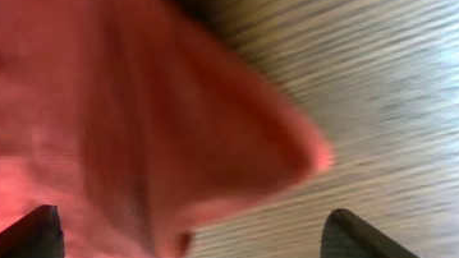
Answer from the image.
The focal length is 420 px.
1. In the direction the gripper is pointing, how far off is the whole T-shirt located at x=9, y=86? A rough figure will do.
about 2 cm
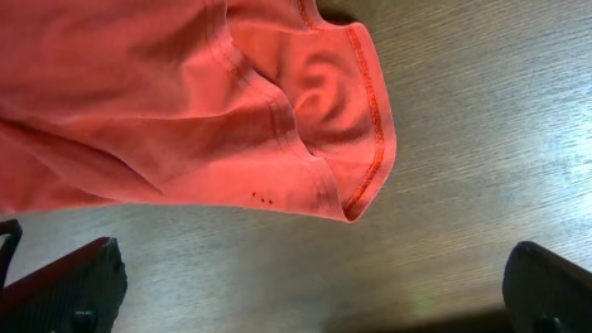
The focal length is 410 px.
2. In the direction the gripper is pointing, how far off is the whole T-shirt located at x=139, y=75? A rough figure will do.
about 20 cm
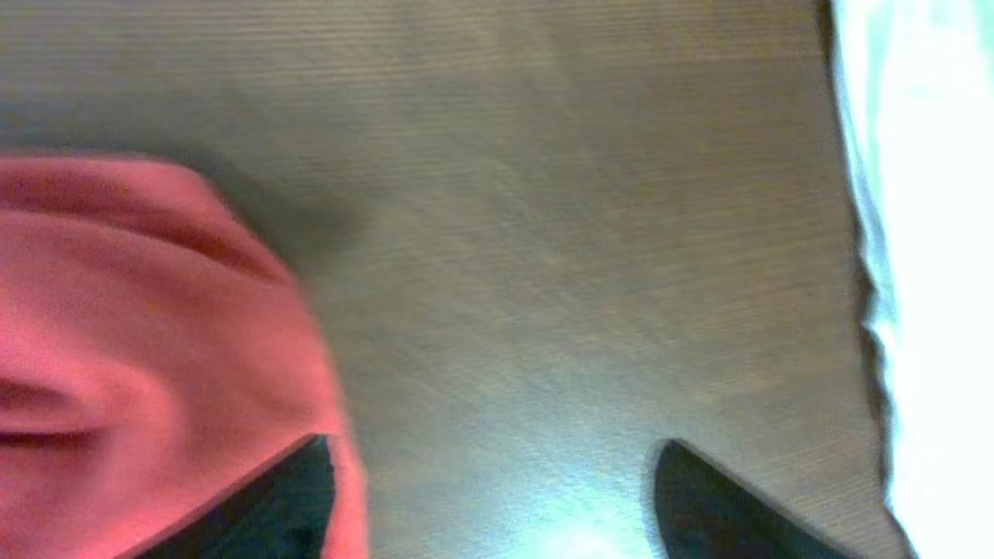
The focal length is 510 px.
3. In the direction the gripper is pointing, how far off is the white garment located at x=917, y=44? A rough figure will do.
about 19 cm
